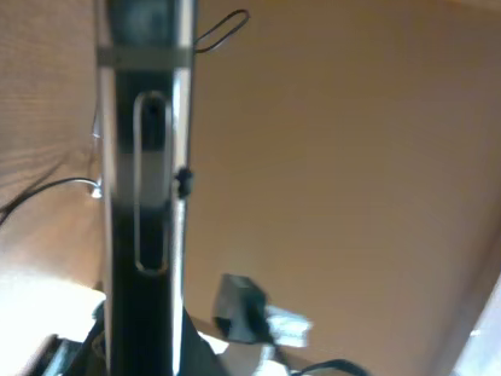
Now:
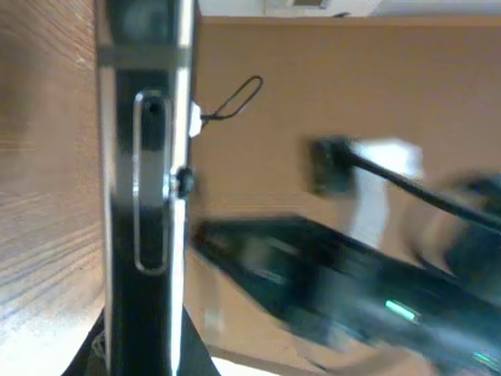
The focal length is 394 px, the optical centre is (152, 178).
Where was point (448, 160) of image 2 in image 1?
[414, 146]
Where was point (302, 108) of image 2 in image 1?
[281, 62]
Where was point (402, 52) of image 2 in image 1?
[399, 21]
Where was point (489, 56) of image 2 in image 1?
[484, 43]
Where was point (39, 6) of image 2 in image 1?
out of view
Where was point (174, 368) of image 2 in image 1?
on the gripper
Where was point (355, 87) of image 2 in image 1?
[342, 50]
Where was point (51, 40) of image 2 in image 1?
out of view
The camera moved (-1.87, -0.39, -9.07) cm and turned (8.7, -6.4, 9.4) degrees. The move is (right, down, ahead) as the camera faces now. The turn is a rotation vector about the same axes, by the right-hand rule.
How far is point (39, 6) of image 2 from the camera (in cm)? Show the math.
Match in image 1: out of view, so can't triangulate
Estimated depth ≈ 23.7 cm
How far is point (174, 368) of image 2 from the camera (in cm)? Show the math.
Match in image 1: it moves with the camera, so can't triangulate
Estimated depth ≈ 6.1 cm
